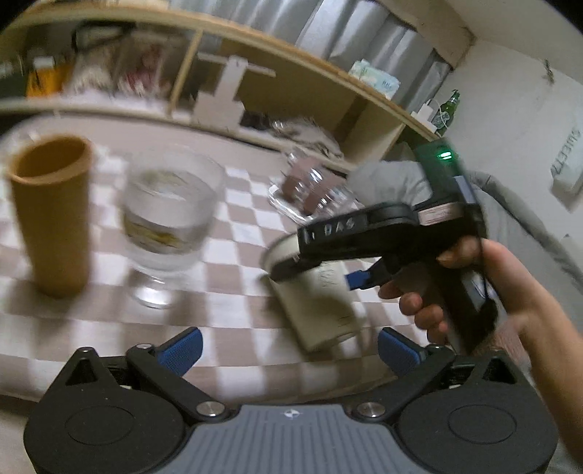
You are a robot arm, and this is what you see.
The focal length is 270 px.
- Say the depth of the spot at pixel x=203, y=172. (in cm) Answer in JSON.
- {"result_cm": 18.6}
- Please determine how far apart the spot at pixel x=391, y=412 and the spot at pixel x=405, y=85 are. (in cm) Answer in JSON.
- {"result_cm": 128.9}
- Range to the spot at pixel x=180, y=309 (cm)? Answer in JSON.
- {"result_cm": 22.7}
